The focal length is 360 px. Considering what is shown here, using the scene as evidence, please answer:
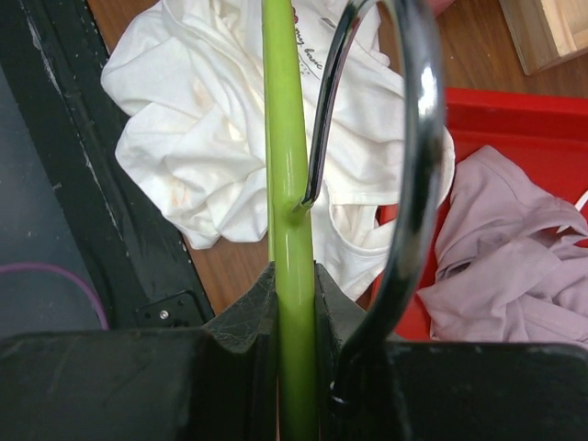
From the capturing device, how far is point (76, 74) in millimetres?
382

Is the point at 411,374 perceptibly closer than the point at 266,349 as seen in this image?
Yes

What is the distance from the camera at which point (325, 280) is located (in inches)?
4.63

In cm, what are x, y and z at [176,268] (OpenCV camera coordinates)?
(-13.7, 4.7, 39.7)

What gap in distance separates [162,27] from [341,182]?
23.7cm

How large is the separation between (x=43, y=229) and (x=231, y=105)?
10.16 inches

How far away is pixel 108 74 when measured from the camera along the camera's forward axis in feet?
1.113

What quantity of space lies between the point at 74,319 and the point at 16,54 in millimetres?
292

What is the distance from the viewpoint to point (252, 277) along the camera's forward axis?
1.309ft

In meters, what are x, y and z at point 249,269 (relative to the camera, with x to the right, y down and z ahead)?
(-0.057, 0.048, 0.398)

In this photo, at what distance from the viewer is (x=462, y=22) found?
367mm

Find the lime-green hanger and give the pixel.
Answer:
(287, 165)

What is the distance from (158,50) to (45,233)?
0.235 meters

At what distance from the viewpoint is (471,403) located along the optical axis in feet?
0.098

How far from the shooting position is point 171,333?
0.034 metres

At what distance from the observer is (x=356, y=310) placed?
0.092 meters

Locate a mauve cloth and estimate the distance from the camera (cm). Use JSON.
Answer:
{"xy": [514, 248], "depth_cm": 30.0}

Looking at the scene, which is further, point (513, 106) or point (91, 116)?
point (91, 116)

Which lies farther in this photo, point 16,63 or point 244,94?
point 16,63
